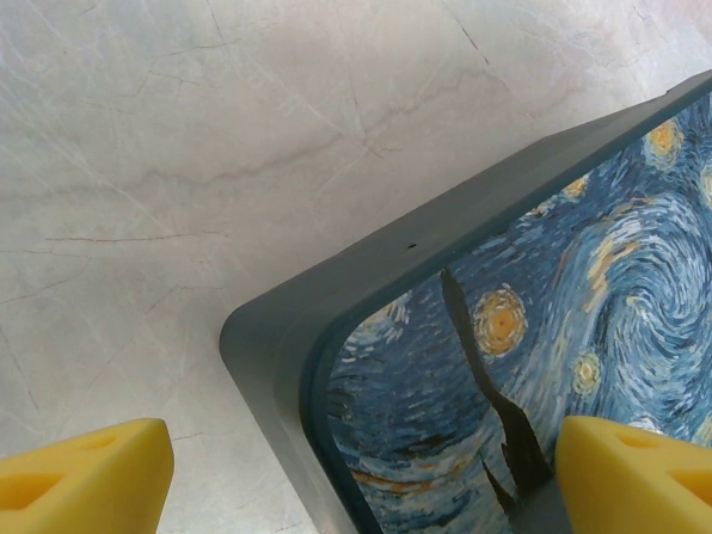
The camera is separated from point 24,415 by 4.5 inches.
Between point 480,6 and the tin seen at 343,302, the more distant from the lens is point 480,6.
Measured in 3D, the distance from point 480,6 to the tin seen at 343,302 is 6.5 inches.
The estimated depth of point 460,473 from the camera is 3.2 inches.
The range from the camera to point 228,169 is 5.5 inches.
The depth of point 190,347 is 5.2 inches.
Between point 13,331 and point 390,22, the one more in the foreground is point 13,331.
